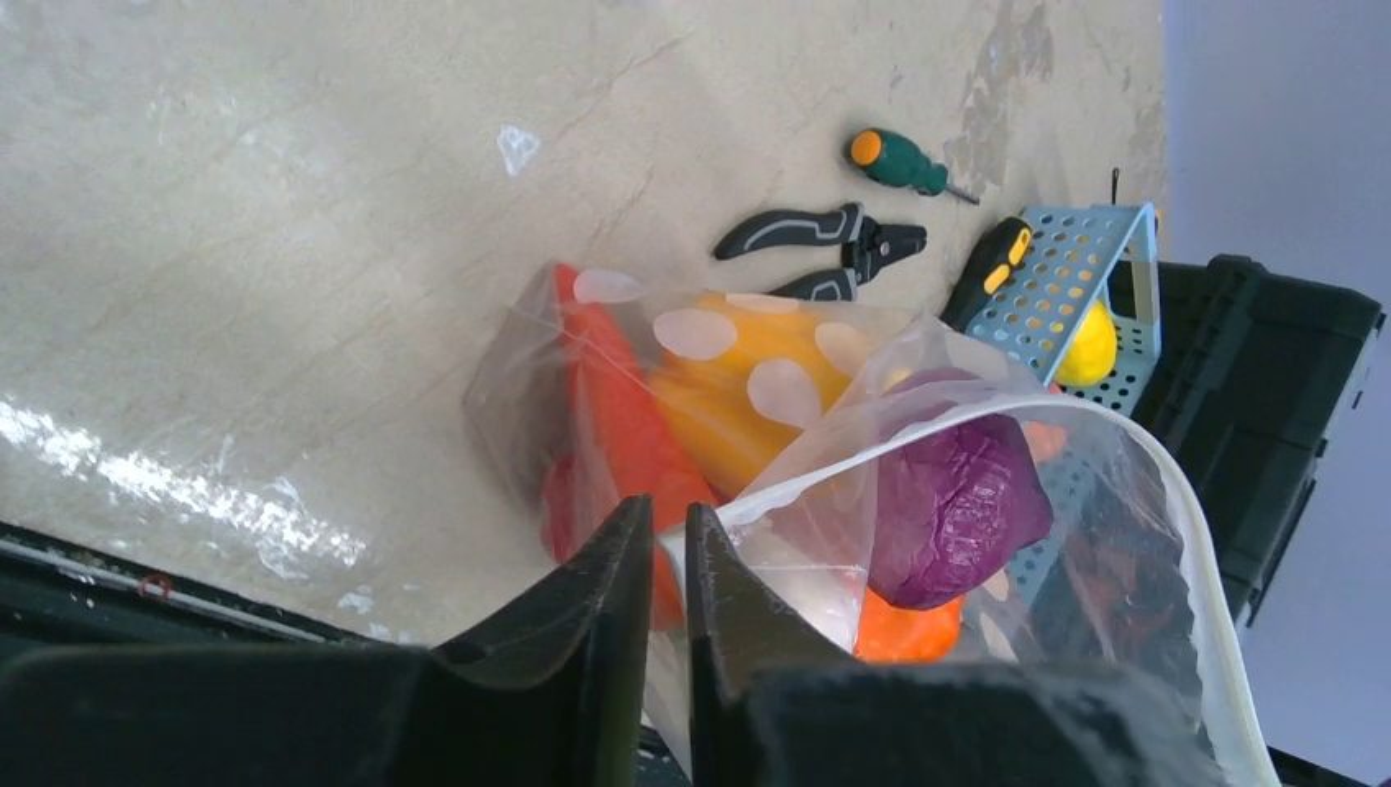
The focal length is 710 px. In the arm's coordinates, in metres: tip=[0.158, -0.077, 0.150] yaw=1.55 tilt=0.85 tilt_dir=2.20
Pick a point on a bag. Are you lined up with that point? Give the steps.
Bag: pixel (775, 409)
Spot straight below the gripper: (401, 352)
Offset right in the image ≈ 0.075 m
Offset up in the image ≈ -0.008 m
Image right, in the arm's axes = (cos(yaw), sin(yaw)) = (cos(1.55), sin(1.55)) = (0.021, 1.000)
Image up, in the arm's axes = (-sin(yaw), cos(yaw)) = (-1.000, 0.021)
Move = offset right × image right + offset up × image up = 0.075 × (0.021, 1.000) + (-0.008) × (-1.000, 0.021) = (0.010, 0.075) m
Target = tip + move = (0.158, -0.077) + (0.010, 0.075) = (0.168, -0.002) m
Distance to move = √(0.010² + 0.075²) = 0.076 m
Lined up (within 0.02 m)? 0.076 ≥ 0.02, so no
